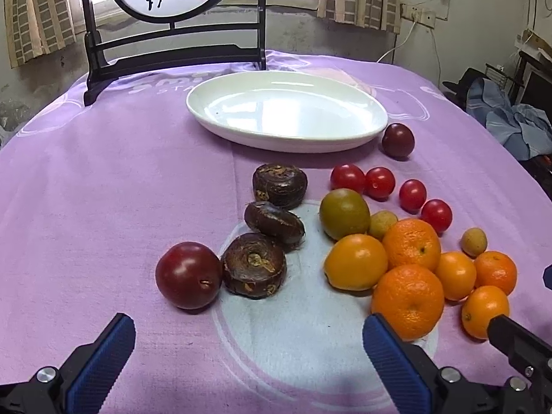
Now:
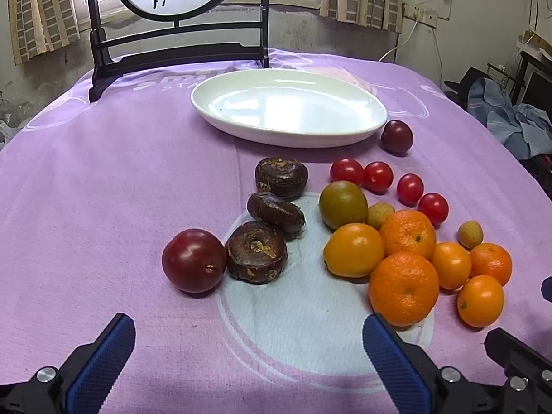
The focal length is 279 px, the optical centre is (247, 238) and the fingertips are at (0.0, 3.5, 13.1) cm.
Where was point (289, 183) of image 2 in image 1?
[288, 191]
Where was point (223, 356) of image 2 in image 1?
[220, 374]
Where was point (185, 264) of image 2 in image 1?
[179, 280]
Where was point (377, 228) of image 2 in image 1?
[380, 239]
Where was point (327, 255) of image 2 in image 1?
[328, 267]
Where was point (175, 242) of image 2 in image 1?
[169, 256]
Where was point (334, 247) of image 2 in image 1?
[335, 260]
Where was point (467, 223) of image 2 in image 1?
[471, 230]
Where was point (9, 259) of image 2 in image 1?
[1, 271]
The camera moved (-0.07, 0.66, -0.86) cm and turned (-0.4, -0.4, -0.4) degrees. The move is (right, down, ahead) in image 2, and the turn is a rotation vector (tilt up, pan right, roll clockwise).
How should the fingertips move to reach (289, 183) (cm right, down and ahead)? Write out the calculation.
In image 1: (288, 191)
Lens distortion: small
Corrected for the turn = (288, 191) rotated by (0.4, 0.4, 0.4) degrees = (290, 189)
Disparity in y = 189 - 183 = 6 px, too small to triangulate
Depth ≈ 22.1 cm
Right of the camera ≈ 3.4 cm
Down from the camera ≈ -4.5 cm
From the fingertips = (right, down, depth) - fingertips = (3.4, -4.5, 22.1) - (0.0, 3.5, 13.1) = (3.4, -8.0, 9.0) cm
Between the fingers? no
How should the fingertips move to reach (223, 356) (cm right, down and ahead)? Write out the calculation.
In image 1: (220, 374)
Lens distortion: too large to triangulate
Depth ≈ 14.9 cm
Right of the camera ≈ -1.4 cm
Down from the camera ≈ 6.7 cm
From the fingertips = (right, down, depth) - fingertips = (-1.4, 6.7, 14.9) - (0.0, 3.5, 13.1) = (-1.4, 3.2, 1.8) cm
Between the fingers? no
